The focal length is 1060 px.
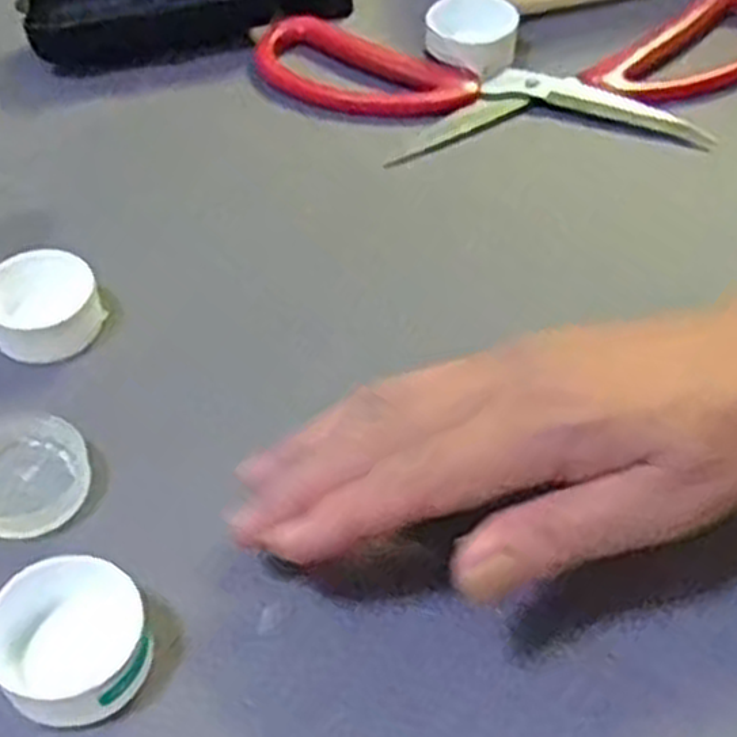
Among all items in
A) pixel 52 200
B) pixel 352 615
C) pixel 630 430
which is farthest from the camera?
pixel 52 200

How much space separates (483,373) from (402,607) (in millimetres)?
71

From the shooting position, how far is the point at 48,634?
26.7cm

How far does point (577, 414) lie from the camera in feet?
0.83

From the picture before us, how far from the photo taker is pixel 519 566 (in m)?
0.25

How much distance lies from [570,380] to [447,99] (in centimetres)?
22.9

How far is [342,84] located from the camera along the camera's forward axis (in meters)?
0.47

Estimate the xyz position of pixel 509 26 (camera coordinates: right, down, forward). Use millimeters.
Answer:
(59, -144, 471)

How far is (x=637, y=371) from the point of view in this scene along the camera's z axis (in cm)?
26.4

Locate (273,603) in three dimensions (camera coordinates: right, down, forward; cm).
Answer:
(-2.7, 6.7, 29.5)

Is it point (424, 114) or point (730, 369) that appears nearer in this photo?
point (730, 369)

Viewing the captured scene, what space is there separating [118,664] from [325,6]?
13.67 inches

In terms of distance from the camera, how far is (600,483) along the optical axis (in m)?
0.26

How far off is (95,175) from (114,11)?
0.11 metres

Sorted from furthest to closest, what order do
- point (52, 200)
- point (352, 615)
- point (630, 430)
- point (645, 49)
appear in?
point (645, 49), point (52, 200), point (352, 615), point (630, 430)

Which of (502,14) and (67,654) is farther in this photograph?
(502,14)

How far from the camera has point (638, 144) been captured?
444 mm

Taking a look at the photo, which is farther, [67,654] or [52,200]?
[52,200]

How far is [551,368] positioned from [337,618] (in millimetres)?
92

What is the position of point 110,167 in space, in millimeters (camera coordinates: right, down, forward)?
(-106, -82, 439)

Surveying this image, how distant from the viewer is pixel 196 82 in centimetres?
47.3

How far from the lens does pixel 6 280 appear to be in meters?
0.36

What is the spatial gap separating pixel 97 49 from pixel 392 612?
12.61 inches
